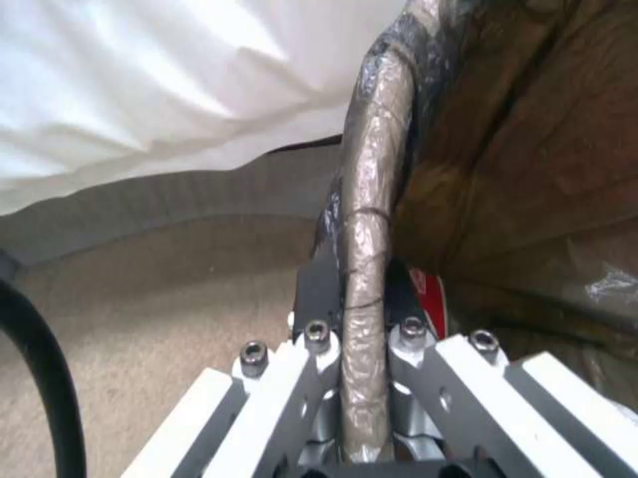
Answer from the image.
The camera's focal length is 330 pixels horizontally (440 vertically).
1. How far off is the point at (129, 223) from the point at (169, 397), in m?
Roughly 0.271 meters in a straight line.
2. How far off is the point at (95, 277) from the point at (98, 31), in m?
Roughly 0.438 meters in a straight line.
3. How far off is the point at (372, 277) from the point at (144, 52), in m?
Roughly 0.254 meters in a straight line.
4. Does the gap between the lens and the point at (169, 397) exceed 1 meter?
no
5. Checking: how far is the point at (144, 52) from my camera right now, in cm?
26.2 centimeters or so.
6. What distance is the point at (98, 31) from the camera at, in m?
0.251 meters.
